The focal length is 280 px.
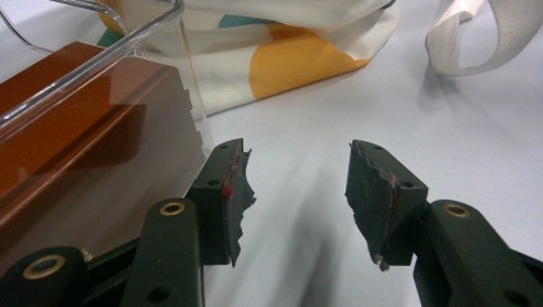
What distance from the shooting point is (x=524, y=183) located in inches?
5.34

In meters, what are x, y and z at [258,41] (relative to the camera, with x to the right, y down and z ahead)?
(-0.008, -0.069, 0.170)

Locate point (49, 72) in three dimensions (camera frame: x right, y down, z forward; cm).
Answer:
(-7.5, -2.8, 9.4)

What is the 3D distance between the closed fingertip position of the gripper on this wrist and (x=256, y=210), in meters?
0.029

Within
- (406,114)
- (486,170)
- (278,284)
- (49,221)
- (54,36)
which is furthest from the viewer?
(54,36)

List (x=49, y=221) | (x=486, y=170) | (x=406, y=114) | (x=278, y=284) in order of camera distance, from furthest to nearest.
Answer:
1. (x=406, y=114)
2. (x=486, y=170)
3. (x=278, y=284)
4. (x=49, y=221)

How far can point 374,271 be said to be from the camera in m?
0.111

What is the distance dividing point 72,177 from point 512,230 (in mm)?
167

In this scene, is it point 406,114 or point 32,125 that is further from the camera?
point 406,114

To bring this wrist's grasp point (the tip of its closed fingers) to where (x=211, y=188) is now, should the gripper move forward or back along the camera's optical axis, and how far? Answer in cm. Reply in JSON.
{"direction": "back", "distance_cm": 4.2}

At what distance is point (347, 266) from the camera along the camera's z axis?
4.41 inches

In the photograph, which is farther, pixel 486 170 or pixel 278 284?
pixel 486 170

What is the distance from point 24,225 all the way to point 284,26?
15.8 cm

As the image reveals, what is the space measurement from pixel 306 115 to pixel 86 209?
12.1 centimetres

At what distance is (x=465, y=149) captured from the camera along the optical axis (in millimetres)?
150

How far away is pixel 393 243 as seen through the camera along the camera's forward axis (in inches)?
2.66

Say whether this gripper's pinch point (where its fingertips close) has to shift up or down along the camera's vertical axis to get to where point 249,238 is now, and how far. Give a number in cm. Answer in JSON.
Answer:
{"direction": "down", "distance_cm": 2.9}

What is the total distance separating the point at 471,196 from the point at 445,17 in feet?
0.557

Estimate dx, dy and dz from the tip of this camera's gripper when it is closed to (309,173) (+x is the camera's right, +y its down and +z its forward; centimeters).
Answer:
(1.0, 0.2, 2.7)

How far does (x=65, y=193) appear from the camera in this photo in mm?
71

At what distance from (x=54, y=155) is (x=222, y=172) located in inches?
1.69

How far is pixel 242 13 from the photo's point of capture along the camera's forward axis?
0.143 meters

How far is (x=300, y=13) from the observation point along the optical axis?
0.152m

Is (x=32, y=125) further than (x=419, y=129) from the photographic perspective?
No

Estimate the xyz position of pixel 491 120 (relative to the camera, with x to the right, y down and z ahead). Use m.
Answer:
(0.129, -0.019, 0.163)

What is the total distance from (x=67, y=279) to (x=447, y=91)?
8.21 inches

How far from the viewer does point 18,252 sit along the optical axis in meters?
0.065
